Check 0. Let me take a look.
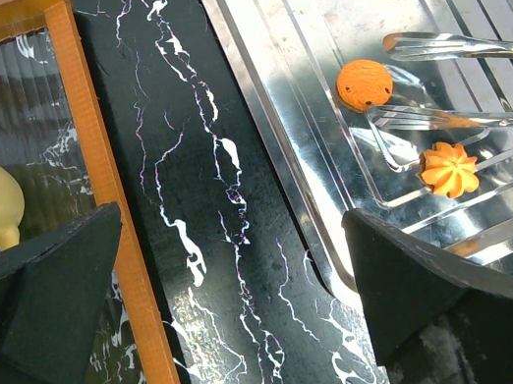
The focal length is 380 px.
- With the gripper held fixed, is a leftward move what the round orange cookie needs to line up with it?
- Yes
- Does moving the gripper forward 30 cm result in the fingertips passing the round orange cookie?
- Yes
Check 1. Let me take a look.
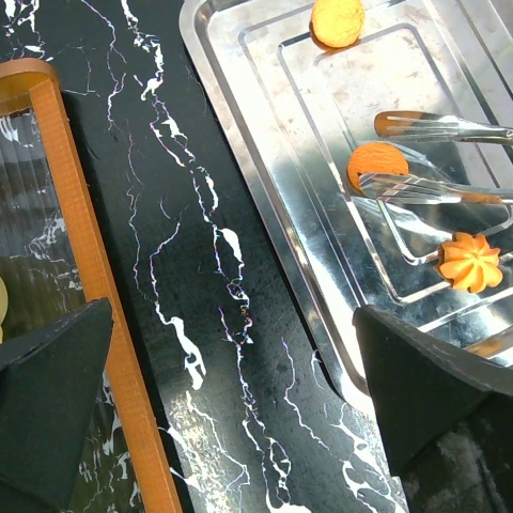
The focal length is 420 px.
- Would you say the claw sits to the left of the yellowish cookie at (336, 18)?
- Yes
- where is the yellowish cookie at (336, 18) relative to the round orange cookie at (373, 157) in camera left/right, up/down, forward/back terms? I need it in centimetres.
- Left: 2.3 cm, up: 11.2 cm, forward: 1.7 cm
